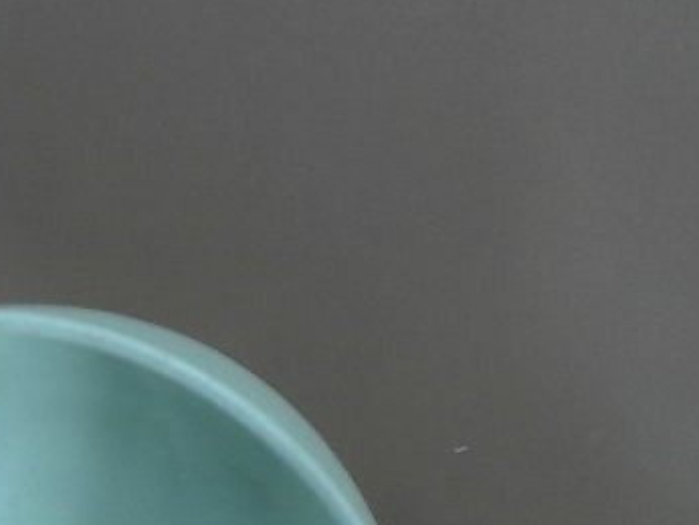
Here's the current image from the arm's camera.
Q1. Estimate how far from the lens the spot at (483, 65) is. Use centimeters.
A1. 29.5 centimeters

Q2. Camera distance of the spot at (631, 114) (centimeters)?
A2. 29.0 centimeters

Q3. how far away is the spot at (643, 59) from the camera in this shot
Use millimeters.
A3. 287 millimeters

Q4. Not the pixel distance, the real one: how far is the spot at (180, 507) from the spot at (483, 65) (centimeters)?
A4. 16.5 centimeters

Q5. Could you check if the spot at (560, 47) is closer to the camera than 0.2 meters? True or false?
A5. false

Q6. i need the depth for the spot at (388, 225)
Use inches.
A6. 12.0 inches

